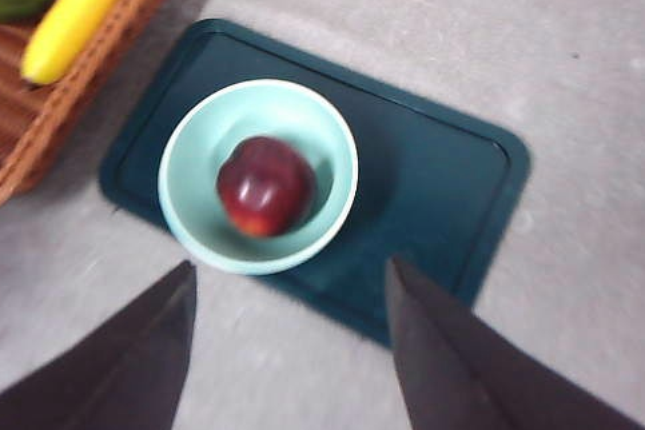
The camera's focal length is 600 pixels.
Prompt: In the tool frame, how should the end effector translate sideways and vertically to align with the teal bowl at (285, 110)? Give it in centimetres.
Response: Left: 0.3 centimetres, then down: 5.7 centimetres.

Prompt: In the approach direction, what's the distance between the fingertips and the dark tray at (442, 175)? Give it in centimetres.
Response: 25.9 centimetres.

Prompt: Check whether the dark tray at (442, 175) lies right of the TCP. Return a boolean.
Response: True

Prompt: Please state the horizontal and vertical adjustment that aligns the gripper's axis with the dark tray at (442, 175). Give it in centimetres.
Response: Right: 10.2 centimetres, then down: 9.8 centimetres.

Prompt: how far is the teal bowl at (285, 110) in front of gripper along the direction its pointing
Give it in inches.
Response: 10.8 inches.

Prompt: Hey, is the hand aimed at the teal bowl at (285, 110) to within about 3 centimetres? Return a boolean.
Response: False

